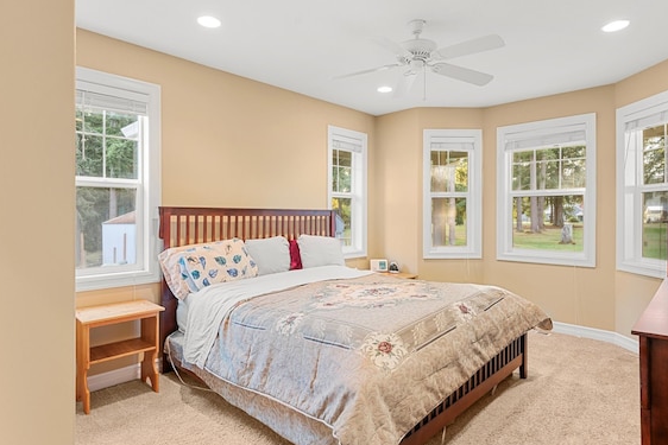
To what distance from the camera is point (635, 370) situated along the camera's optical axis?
338 cm

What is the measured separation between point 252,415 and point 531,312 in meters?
2.18

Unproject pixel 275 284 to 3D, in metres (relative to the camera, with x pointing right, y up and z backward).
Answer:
(-0.46, -0.49, -3.17)

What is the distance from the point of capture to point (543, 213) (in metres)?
4.79

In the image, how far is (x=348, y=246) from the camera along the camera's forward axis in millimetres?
5411

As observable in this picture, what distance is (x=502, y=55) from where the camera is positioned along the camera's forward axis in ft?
11.1

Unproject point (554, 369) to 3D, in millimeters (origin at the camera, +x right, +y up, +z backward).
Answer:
(1887, -1259, -3430)

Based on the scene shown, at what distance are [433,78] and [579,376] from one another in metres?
2.98

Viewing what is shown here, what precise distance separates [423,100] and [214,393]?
3.84 m

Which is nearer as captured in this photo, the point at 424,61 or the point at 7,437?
the point at 7,437

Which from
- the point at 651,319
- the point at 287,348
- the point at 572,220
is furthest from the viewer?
the point at 572,220

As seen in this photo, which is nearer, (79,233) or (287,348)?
(287,348)

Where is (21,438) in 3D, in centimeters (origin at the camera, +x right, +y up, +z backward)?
(-122, -85, -159)

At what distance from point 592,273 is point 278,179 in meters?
3.59

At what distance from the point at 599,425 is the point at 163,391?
299cm

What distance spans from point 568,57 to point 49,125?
3.83 meters

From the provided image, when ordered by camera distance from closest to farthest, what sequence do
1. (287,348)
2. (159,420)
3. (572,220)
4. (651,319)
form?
(651,319) < (287,348) < (159,420) < (572,220)

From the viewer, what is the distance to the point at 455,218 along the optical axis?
5.28 m

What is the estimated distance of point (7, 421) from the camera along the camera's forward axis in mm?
1561

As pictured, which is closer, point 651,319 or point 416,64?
point 651,319

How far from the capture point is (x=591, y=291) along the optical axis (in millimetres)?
4369

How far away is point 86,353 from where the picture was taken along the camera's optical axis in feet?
8.69

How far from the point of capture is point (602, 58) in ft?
11.3
